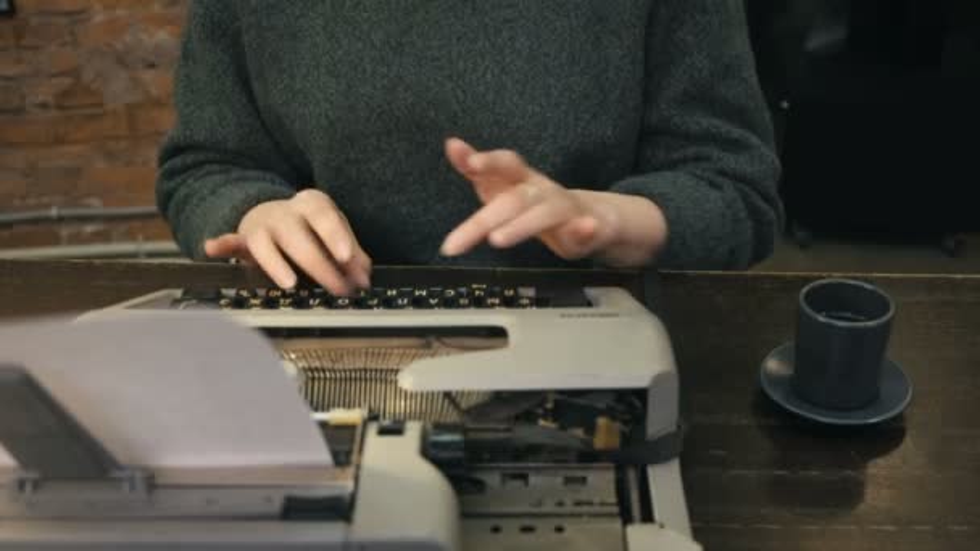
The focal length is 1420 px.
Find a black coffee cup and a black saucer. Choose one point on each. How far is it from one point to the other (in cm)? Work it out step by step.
Black coffee cup: at (840, 343), depth: about 90.9 cm
Black saucer: at (803, 408), depth: about 94.6 cm
Difference in the image plane: about 4.8 cm
Depth difference = 94.6 - 90.9 = 3.7 cm
Distance = sqrt(difference in the image plane^2 + depth difference^2) = sqrt(4.8^2 + 3.7^2) = 6.1 cm
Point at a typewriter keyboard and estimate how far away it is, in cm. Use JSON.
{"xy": [397, 297], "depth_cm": 94.8}
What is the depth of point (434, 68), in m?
1.121
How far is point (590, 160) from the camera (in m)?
1.164
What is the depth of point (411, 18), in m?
1.116
